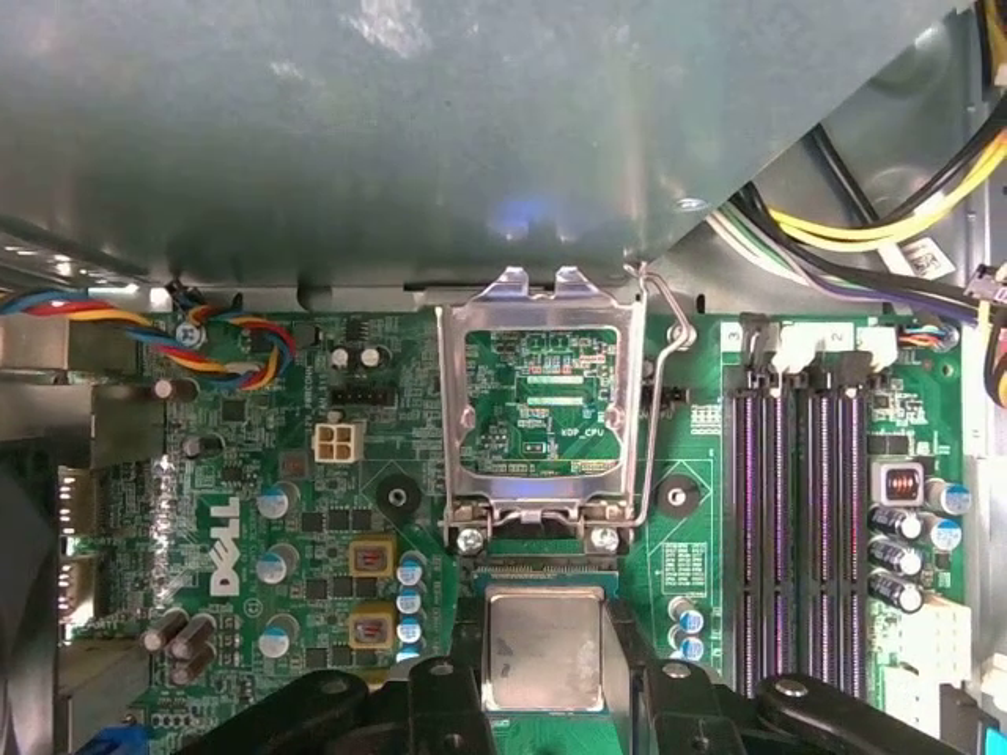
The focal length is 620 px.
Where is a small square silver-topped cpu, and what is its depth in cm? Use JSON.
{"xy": [543, 629], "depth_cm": 16.1}
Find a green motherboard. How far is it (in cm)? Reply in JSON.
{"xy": [183, 535], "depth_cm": 16.3}
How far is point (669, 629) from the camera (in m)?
0.166
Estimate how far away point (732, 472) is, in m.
0.165
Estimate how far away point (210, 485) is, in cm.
16.4
